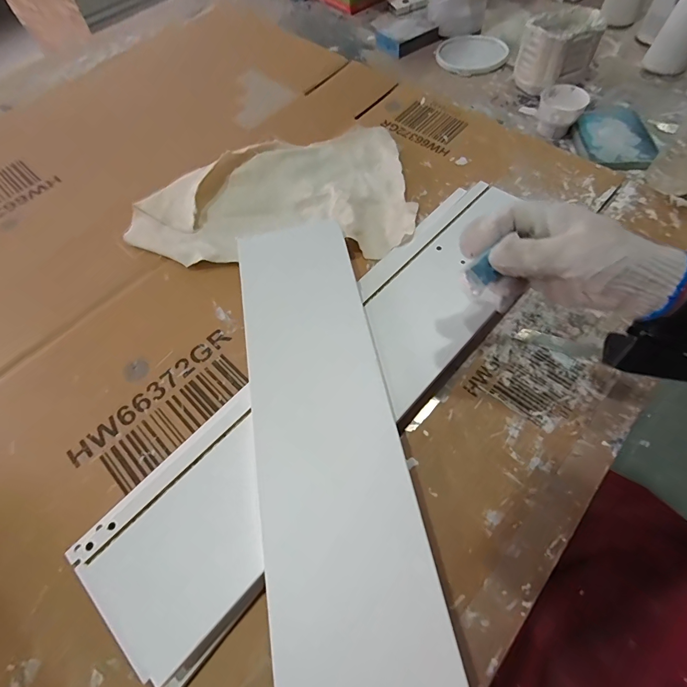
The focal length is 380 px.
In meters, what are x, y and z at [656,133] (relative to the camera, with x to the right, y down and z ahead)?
(0.468, -0.314, 0.569)

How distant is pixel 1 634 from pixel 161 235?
1.412ft

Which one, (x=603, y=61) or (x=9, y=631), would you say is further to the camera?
(x=603, y=61)

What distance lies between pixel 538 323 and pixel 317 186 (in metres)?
0.341

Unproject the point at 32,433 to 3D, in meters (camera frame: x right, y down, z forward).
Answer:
(-0.324, 0.093, 0.397)

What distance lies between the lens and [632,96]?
0.614m

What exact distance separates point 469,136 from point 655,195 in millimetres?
257

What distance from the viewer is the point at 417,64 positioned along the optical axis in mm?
700

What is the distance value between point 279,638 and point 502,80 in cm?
82.5

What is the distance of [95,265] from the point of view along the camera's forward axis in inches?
24.73

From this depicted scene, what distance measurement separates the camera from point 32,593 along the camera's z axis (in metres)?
0.323

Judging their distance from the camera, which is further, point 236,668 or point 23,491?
point 23,491

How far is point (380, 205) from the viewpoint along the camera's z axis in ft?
1.679

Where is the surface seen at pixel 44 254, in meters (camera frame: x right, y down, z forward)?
(-0.460, -0.137, 0.586)

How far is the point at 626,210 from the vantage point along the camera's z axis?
0.478 meters

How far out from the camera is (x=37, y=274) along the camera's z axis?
58.0 centimetres

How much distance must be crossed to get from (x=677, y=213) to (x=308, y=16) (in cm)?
79.6

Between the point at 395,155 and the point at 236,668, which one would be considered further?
the point at 395,155

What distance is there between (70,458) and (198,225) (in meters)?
0.311

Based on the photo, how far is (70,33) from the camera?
1.417 metres

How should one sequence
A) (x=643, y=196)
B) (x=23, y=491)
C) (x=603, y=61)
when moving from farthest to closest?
(x=603, y=61) → (x=643, y=196) → (x=23, y=491)

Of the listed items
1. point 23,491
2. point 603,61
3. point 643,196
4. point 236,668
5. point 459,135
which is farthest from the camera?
point 603,61

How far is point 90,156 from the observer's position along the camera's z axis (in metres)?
0.607
